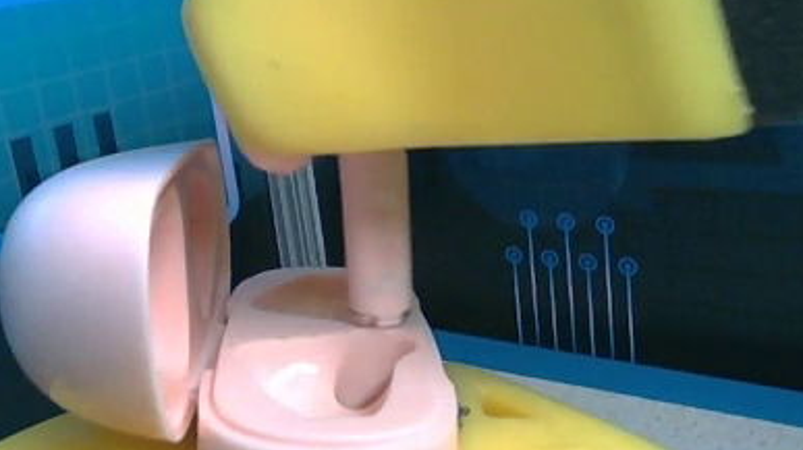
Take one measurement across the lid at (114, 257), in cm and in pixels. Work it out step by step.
Actual size ≈ 2.2 cm
Edges: (114, 156), (114, 428)
Size in pixels = 428 − 156 = 272 px
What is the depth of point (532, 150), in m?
0.765
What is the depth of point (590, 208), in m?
0.746
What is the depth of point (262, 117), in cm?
6.3
